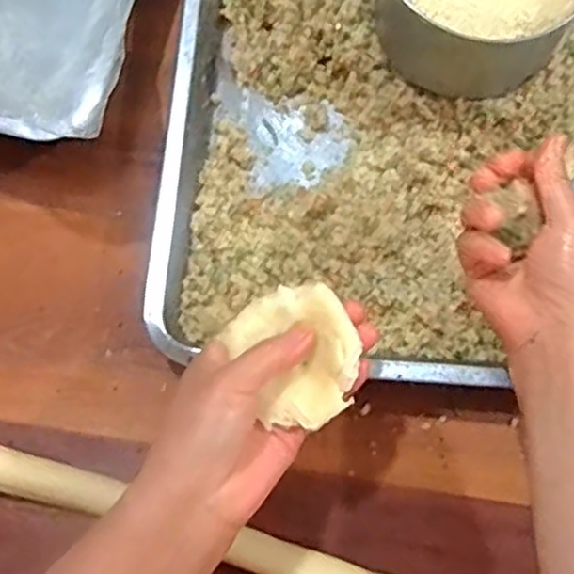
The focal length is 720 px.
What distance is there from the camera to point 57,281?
1.838 feet

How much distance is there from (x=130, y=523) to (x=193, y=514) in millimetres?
32

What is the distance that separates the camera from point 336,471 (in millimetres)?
497

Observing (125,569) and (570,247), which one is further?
(570,247)

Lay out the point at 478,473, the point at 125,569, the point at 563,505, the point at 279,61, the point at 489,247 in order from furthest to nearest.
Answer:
the point at 279,61 → the point at 478,473 → the point at 489,247 → the point at 563,505 → the point at 125,569

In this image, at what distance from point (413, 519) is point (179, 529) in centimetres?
19.6

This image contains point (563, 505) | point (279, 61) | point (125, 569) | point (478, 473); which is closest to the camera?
point (125, 569)

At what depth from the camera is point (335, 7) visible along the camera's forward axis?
0.549 m

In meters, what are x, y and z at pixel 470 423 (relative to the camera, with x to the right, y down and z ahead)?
(0.127, 0.095, 0.498)

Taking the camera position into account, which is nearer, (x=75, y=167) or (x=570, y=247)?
(x=570, y=247)

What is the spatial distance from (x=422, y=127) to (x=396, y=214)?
2.86 inches

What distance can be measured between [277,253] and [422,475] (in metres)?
0.183

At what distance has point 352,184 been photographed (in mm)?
531

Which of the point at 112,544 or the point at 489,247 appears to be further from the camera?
the point at 489,247

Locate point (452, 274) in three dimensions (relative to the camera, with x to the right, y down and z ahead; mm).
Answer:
(116, -9, 508)

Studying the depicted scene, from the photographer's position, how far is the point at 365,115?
0.559m

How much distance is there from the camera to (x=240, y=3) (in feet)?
1.881

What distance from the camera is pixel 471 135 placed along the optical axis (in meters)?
0.527

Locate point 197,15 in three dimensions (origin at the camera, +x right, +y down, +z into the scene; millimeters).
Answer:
(-67, -202, 541)

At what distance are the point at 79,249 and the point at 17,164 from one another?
0.085m

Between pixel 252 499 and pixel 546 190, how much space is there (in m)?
0.238

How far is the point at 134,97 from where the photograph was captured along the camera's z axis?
1.884 feet

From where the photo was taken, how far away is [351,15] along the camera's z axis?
1.791 feet
